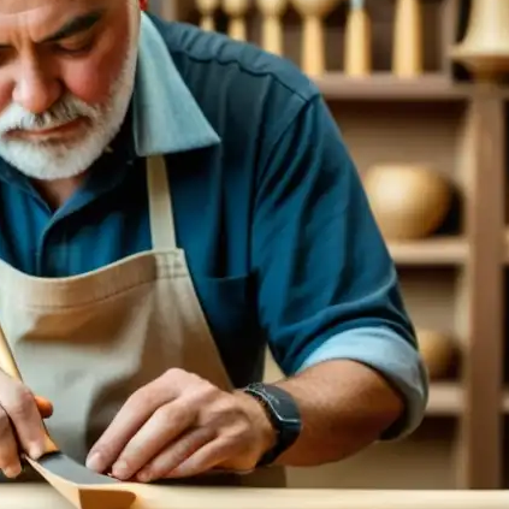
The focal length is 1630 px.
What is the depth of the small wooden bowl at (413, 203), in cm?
430.9
